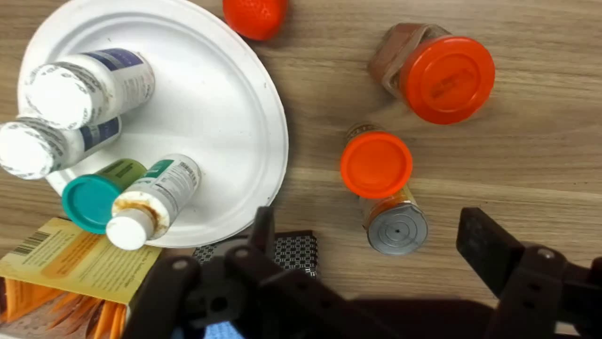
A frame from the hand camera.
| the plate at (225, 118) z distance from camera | 0.29 m |
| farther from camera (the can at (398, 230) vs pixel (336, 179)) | Pixel (336, 179) |
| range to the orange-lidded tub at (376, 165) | 0.25 m |
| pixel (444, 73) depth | 0.17 m |
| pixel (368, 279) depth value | 0.36 m |
